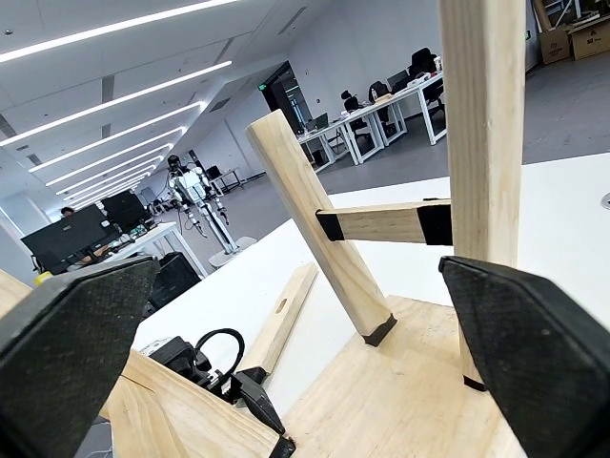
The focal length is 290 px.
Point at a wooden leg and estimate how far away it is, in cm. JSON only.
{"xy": [483, 43], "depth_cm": 10.5}
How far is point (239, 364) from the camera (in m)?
0.34
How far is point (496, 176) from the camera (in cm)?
12.7
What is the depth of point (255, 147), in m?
0.24
